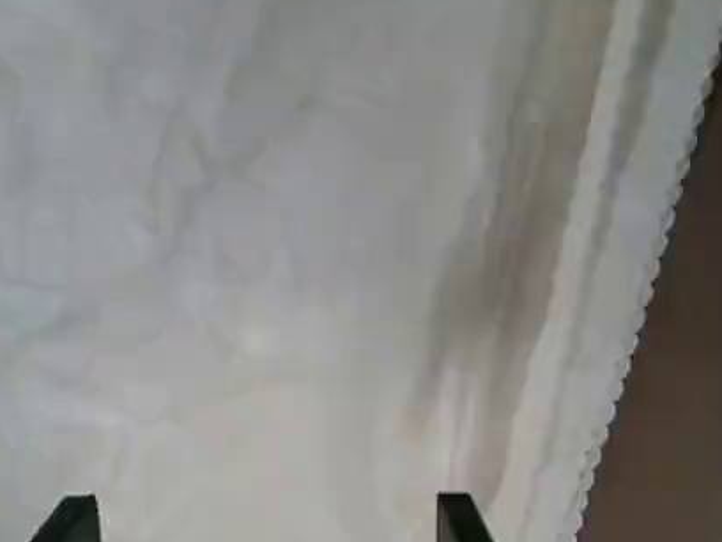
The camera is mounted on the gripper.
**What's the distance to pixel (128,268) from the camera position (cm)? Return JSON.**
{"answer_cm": 25.4}

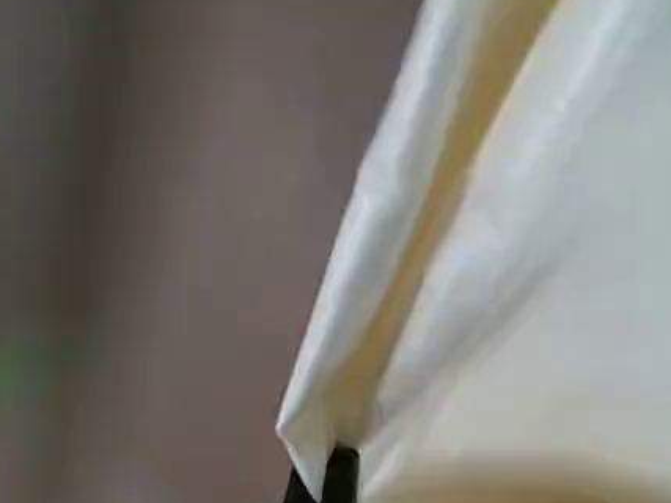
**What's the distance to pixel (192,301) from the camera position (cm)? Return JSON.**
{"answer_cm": 50.3}

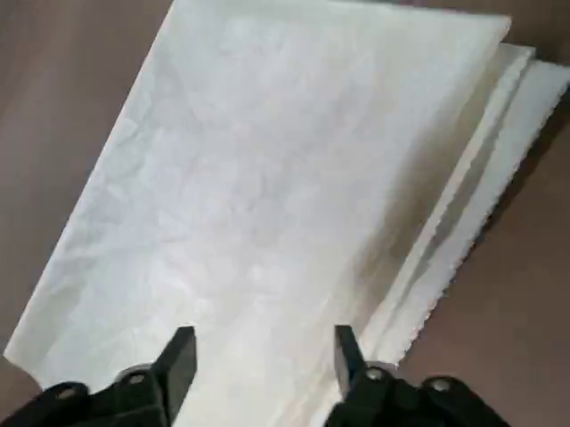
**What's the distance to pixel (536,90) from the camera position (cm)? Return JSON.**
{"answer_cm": 19.8}

